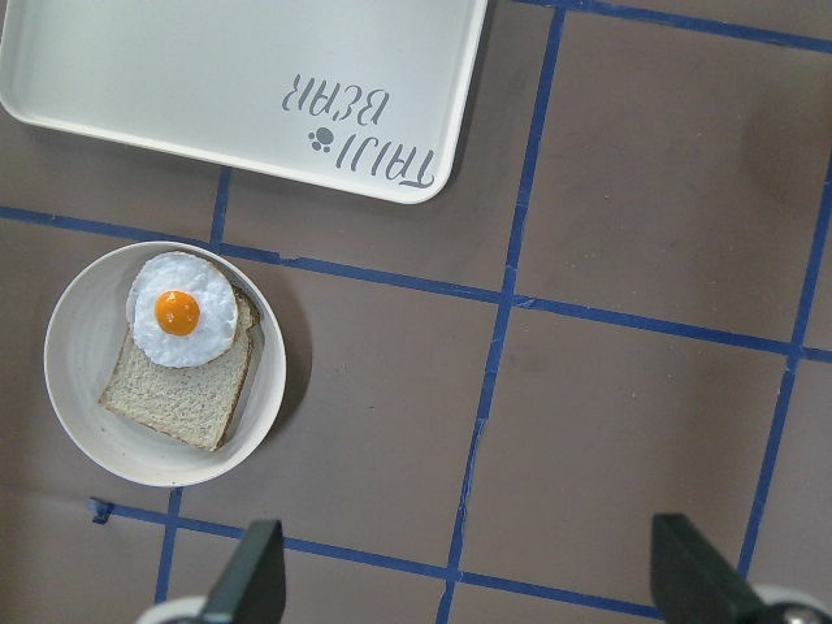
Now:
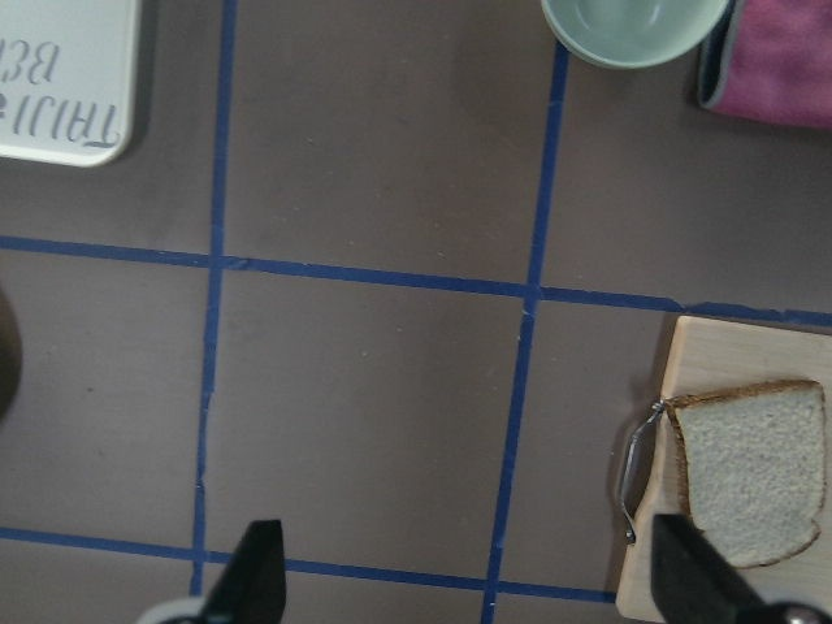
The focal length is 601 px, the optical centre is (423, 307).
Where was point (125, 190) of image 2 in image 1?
[431, 228]
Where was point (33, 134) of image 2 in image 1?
[354, 169]
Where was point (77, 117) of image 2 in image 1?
[397, 158]
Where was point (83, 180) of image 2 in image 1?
[395, 215]
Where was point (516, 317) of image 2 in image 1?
[778, 373]
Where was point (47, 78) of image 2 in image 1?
[374, 121]
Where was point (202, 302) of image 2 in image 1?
[488, 334]
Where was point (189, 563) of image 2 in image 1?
[441, 582]
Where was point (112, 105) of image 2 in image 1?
[430, 151]
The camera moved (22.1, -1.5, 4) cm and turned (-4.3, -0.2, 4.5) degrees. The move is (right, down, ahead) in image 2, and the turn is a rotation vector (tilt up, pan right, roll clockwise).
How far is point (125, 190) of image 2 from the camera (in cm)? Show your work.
In image 1: (431, 228)
Lens distortion: small
Without the rotation = (431, 228) rotated by (4.3, 0.2, -4.5) degrees = (425, 181)
Disparity in x = 425 − 125 = 300 px
Pixels from centre = 425 − 423 = 2 px
Depth = (focal length × move right − pixels from centre × move ahead) / disparity = (601 × 22.1 − 2 × 4) / 300 = (13282.1 − 8) / 300 = 13274.1 / 300 = 44.2 cm
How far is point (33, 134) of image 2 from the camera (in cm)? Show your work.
In image 1: (354, 169)
Lens distortion: small
Without the rotation = (354, 169) rotated by (4.3, 0.2, -4.5) degrees = (342, 127)
Disparity in x = 342 − 33 = 309 px
Pixels from centre = 342 − 423 = -81 px
Depth = (focal length × move right − pixels from centre × move ahead) / disparity = (601 × 22.1 − (-81) × 4) / 309 = (13282.1 − (-324)) / 309 = 13606.1 / 309 = 44.0 cm
